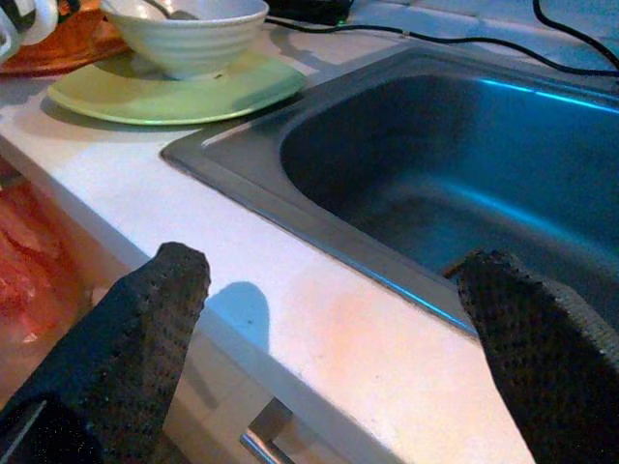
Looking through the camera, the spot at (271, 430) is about twenty-two centimetres away.
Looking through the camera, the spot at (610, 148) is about forty-one centimetres away.
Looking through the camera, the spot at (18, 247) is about forty centimetres away.
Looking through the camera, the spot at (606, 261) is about forty-five centimetres away.
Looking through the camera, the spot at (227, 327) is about eighteen centimetres away.
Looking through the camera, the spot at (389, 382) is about fifteen centimetres away.
